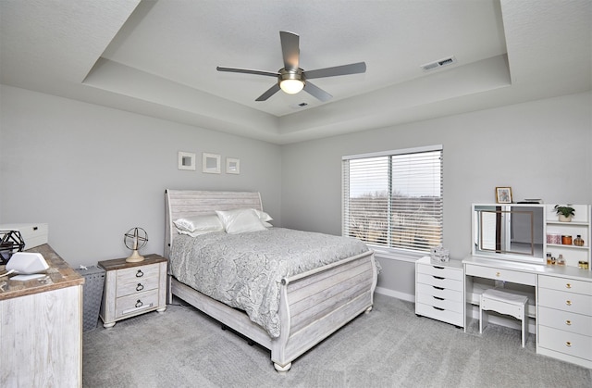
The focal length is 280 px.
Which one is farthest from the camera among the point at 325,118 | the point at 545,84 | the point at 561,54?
the point at 325,118

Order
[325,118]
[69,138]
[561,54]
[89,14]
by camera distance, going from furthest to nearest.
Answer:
1. [325,118]
2. [69,138]
3. [561,54]
4. [89,14]

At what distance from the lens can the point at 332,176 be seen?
4621 mm

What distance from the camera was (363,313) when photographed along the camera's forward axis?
3293mm

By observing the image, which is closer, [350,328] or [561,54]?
[561,54]

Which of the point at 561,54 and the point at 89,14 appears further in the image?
the point at 561,54

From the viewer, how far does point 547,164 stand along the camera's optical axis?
9.29ft

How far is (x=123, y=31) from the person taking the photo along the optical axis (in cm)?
227

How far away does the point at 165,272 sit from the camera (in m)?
3.31

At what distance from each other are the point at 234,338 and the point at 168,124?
9.43ft

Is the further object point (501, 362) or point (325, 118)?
point (325, 118)

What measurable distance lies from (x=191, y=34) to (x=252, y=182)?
2.86 meters

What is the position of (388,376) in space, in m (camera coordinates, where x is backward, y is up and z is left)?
(-2.15, -1.42, -0.72)

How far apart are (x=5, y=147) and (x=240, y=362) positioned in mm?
3016

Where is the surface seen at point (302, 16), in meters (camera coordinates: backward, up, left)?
(-2.07, 1.32, -0.04)

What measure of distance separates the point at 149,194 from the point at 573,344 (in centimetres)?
465

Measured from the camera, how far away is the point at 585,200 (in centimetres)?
265

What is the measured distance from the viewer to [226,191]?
177 inches

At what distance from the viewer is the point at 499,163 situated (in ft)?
10.2

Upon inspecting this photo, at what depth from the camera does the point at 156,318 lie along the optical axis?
3146mm

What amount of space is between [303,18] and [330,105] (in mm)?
1885

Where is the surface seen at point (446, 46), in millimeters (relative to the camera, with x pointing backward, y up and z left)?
(-2471, 1312, -1340)

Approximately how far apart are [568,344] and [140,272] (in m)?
4.15
